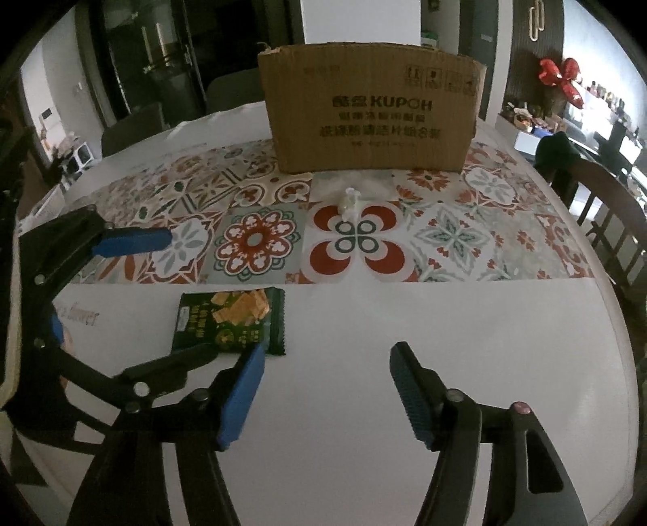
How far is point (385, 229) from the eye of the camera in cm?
21.5

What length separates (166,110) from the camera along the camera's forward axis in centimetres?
116.0

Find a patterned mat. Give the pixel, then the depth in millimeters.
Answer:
(464, 239), 203 millimeters

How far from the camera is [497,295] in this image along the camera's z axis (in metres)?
0.168

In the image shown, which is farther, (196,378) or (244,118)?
(244,118)

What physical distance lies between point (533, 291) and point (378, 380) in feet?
0.529

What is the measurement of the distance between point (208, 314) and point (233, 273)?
4.6cm

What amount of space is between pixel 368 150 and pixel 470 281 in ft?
0.577

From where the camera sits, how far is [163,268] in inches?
8.28

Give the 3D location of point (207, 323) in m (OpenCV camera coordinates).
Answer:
(-0.085, 0.032, 0.161)

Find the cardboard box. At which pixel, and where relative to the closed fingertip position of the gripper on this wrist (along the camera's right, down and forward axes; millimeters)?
[372, 117], offset (45, -201, 85)

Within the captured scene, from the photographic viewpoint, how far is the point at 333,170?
0.276 m

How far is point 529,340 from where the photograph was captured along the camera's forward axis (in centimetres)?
14.2

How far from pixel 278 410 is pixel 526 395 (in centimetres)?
17.2

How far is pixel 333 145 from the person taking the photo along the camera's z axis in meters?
0.245

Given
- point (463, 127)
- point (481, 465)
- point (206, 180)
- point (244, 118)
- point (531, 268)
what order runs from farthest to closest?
point (244, 118), point (206, 180), point (463, 127), point (531, 268), point (481, 465)

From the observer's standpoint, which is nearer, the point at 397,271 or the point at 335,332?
the point at 335,332

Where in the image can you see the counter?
[337, 351]

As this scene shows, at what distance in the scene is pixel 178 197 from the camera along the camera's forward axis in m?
0.285

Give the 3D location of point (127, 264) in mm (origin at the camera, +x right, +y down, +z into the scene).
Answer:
(-234, -17, 221)
